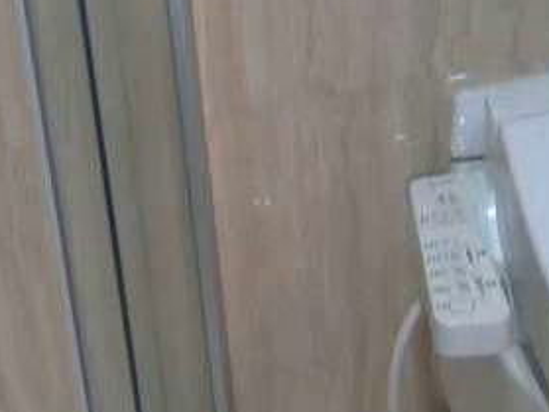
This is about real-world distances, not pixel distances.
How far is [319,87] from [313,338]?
0.289 meters

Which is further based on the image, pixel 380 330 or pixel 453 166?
pixel 380 330

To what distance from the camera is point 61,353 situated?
1039 millimetres

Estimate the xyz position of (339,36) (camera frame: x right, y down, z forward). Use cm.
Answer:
(8.6, -17.4, 94.6)

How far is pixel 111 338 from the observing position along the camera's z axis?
0.684 metres

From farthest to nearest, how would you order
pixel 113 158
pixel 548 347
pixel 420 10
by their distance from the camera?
1. pixel 420 10
2. pixel 113 158
3. pixel 548 347

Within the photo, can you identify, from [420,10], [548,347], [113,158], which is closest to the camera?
[548,347]

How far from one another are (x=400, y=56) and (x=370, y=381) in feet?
1.206

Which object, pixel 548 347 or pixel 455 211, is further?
pixel 455 211

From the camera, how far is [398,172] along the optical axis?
0.965 meters

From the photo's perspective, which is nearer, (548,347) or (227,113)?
(548,347)

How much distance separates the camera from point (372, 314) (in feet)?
3.294

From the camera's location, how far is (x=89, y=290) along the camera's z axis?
2.147ft

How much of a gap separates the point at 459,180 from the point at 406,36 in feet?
0.756

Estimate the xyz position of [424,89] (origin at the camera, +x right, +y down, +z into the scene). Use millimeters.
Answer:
(201, -116, 944)

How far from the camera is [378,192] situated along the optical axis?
3.199 feet

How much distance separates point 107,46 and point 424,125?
460 millimetres

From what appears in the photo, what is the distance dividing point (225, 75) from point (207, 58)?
0.034 meters

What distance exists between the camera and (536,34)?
0.913 metres

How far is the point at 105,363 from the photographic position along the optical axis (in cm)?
67.6

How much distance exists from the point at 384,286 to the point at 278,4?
0.347 meters

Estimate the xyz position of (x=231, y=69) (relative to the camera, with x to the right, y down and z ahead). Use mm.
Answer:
(-67, -149, 976)

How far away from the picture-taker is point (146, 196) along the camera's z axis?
2.756ft
